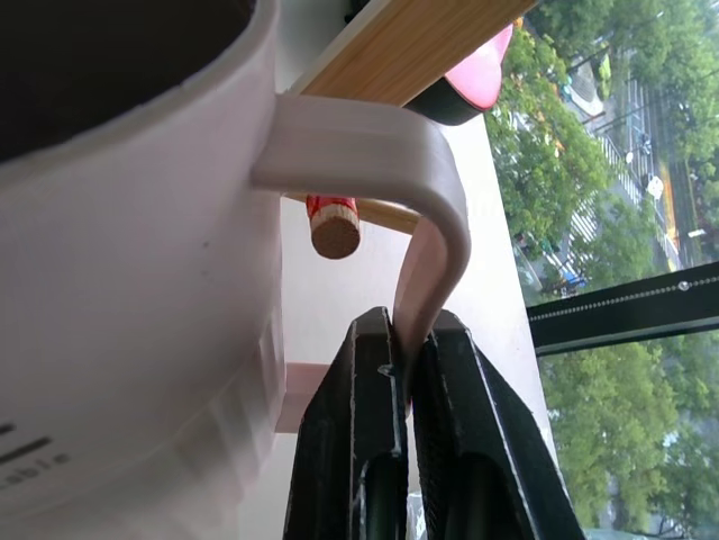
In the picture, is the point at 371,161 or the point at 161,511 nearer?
the point at 371,161

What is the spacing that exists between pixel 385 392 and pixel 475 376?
1.4 centimetres

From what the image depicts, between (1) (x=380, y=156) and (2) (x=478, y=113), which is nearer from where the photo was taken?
(1) (x=380, y=156)

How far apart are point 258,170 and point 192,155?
11mm

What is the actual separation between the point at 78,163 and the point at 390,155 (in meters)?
0.036

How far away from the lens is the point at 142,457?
8.3 centimetres

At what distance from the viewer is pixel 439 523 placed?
0.213ft

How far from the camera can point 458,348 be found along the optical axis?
72 millimetres

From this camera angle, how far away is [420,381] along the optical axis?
0.074 meters

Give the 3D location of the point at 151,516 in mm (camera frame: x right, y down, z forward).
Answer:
(-45, 55, 97)

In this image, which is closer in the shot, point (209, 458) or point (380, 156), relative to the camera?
point (380, 156)

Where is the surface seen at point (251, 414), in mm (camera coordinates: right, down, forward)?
(-21, 30, 92)

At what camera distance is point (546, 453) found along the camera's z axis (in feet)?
0.203

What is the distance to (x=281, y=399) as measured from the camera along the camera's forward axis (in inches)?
4.16

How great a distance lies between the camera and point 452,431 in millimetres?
61

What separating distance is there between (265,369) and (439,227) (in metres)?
0.048

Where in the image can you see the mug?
(123, 259)

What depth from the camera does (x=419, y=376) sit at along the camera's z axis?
7.5 cm
